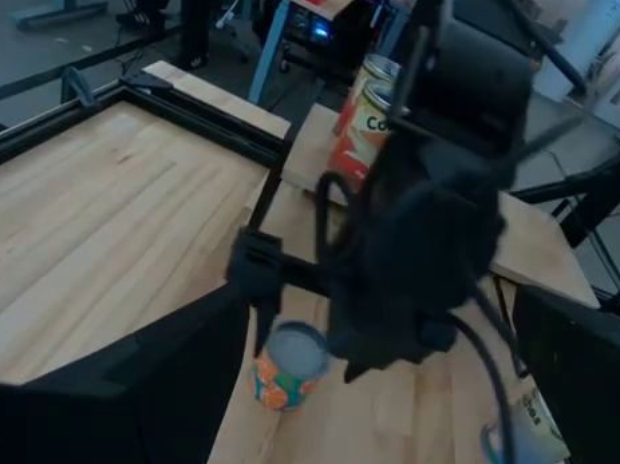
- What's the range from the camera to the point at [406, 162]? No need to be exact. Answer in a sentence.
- The camera is separated from the point at [406, 162] by 24 centimeters.
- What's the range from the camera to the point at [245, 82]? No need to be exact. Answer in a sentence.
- The camera is separated from the point at [245, 82] by 301 centimeters.
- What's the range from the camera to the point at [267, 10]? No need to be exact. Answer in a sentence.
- The camera is separated from the point at [267, 10] by 283 centimeters.
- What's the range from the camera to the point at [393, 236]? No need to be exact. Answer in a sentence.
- The camera is separated from the point at [393, 236] by 21 centimeters.
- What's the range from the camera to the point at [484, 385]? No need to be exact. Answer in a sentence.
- The camera is separated from the point at [484, 385] by 52 centimeters.
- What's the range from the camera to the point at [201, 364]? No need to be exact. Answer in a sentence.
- The camera is separated from the point at [201, 364] by 8 centimeters.
